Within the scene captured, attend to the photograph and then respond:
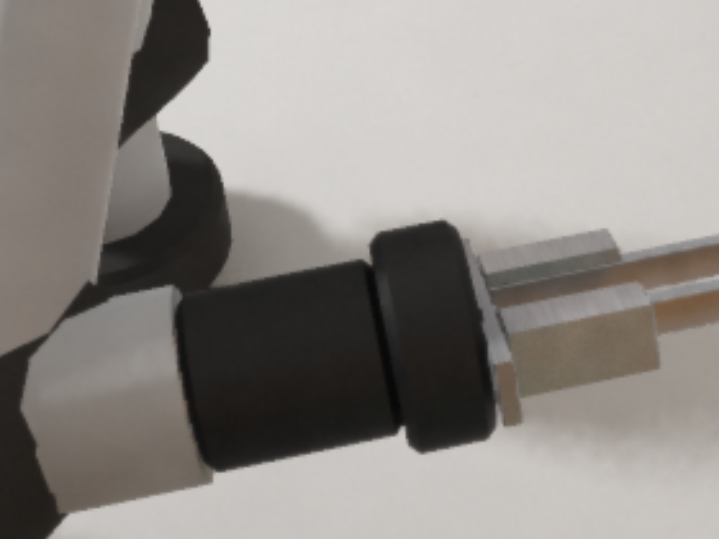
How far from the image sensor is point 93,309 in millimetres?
481

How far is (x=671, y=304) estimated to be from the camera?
47.1 centimetres

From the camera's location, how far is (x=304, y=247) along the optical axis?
2.328 ft

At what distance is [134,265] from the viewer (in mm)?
659

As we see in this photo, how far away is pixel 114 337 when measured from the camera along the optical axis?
1.533 feet
